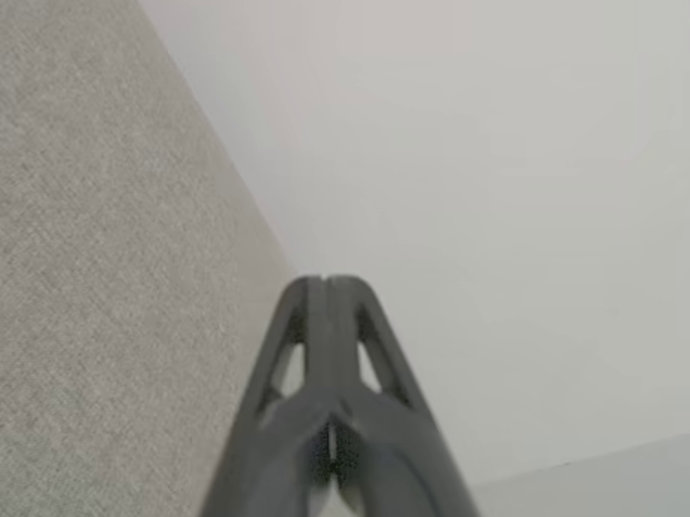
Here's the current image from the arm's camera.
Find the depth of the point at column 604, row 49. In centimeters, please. 59.7 cm
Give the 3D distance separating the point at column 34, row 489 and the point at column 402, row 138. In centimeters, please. 48.5 cm
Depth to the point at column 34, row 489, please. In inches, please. 8.8 in
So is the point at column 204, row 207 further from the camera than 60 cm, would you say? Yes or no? no
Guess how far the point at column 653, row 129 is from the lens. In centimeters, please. 63.9 cm
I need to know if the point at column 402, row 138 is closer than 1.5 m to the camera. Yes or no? yes
